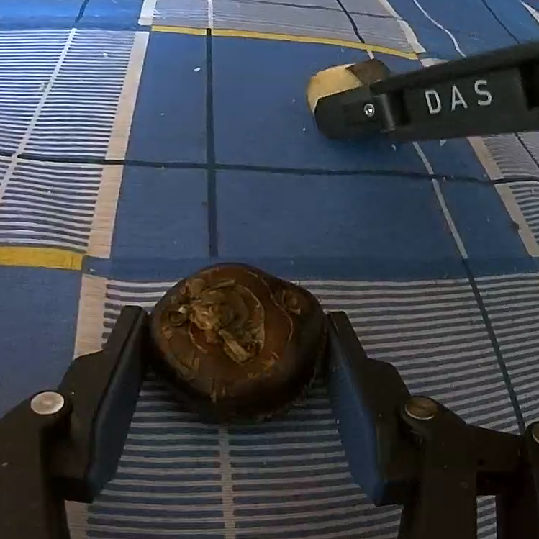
**Teleop here, how wide is the dark fruit seen at (x=237, y=337) so I can set the jaws? Tell me briefly.**
Maybe 1.7 inches.

**Guess how far the dark fruit seen at (x=237, y=337) is from the lens. Answer in a sentence.**
Its depth is about 4.0 inches.

